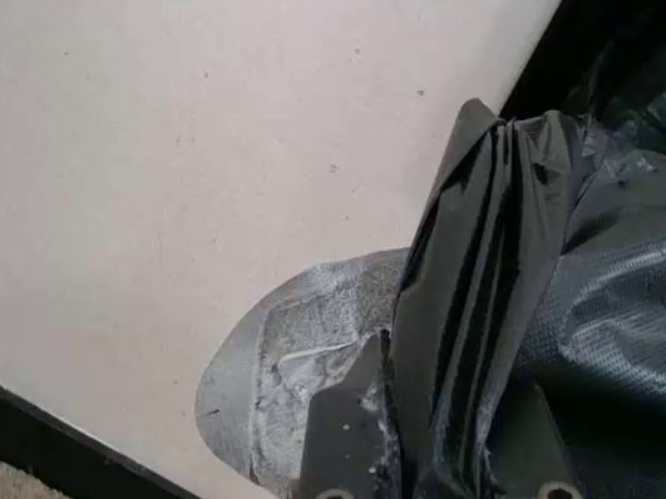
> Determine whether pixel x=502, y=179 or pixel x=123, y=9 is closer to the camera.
pixel x=502, y=179
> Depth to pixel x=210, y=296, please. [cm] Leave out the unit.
53
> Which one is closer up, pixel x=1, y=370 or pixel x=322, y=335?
pixel x=322, y=335
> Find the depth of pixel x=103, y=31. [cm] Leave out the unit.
47
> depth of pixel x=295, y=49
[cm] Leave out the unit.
47
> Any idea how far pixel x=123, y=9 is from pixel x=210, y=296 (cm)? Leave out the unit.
18
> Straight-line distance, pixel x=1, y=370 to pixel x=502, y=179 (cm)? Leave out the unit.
53
